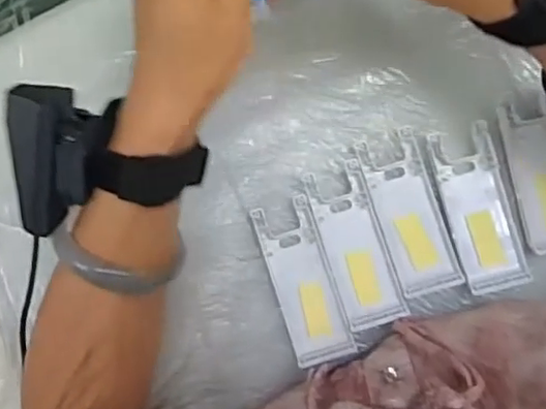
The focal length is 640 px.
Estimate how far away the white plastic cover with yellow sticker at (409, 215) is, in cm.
42.0
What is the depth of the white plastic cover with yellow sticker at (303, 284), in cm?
42.0
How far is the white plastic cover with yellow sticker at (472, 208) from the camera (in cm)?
41.3
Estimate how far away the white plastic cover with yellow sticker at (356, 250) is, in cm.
42.0
